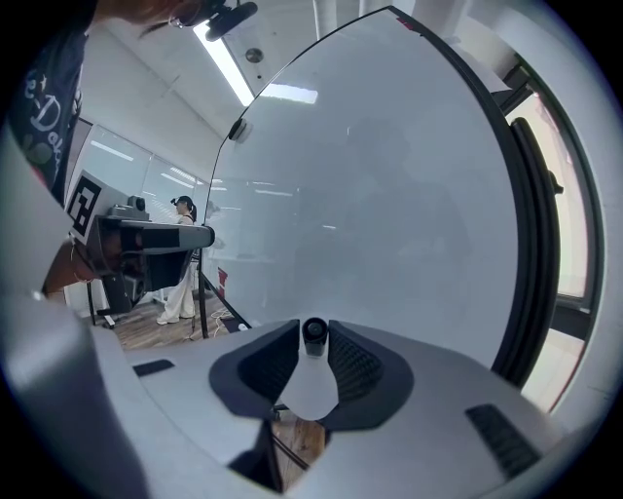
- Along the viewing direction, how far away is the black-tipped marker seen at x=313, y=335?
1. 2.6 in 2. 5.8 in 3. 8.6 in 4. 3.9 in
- 4
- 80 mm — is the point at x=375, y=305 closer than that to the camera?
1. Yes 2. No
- 2
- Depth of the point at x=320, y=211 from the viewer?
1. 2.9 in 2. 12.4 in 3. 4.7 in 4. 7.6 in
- 4
